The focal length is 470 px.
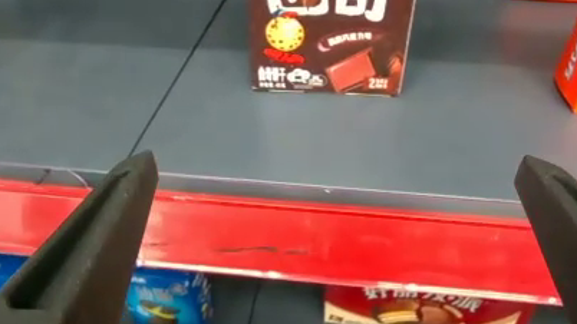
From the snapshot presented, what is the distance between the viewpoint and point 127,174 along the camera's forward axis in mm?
111

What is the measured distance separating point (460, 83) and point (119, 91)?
22.0cm

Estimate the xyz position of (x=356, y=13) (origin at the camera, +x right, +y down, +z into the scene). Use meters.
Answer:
(0.038, -0.083, 0.263)

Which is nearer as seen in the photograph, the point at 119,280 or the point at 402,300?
the point at 119,280

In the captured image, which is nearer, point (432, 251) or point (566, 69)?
point (432, 251)

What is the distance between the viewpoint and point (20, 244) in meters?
0.257

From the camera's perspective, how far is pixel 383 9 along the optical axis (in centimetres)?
26.0

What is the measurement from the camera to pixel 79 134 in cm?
26.8

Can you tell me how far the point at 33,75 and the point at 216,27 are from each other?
13.6 centimetres

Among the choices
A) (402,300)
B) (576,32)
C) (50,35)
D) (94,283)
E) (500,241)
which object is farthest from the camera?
(402,300)

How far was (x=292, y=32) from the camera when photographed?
0.273 m

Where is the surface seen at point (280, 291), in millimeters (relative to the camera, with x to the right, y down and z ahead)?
(-11, 194, 687)

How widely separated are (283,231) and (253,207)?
19 millimetres

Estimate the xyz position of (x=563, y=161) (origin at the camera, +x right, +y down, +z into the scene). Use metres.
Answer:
(0.146, 0.000, 0.240)

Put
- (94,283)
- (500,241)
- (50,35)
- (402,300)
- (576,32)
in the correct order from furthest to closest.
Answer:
1. (402,300)
2. (50,35)
3. (576,32)
4. (500,241)
5. (94,283)

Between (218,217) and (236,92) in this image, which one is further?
(236,92)

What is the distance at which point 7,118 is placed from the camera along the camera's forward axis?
28.2cm

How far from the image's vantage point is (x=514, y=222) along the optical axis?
214mm

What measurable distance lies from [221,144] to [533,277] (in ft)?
0.566

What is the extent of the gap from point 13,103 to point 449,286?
10.87 inches

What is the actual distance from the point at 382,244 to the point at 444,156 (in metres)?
0.060

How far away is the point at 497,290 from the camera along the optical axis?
8.72 inches

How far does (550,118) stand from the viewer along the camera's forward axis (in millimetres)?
272
